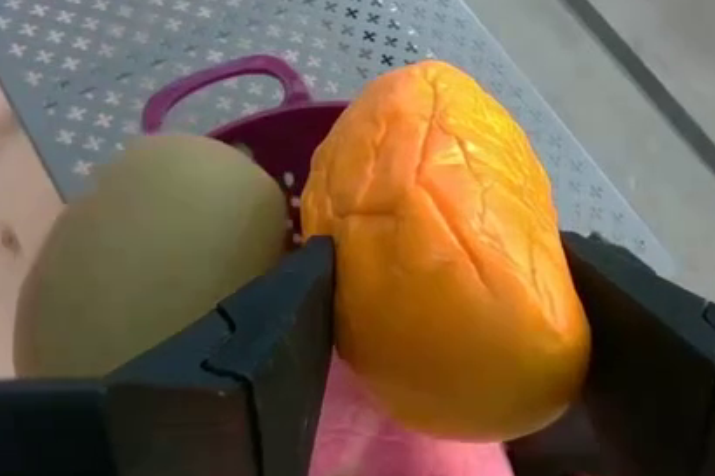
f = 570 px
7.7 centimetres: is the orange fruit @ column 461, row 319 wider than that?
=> No
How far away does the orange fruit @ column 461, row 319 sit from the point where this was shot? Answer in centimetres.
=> Measured from the camera, the orange fruit @ column 461, row 319 is 8.2 centimetres away.
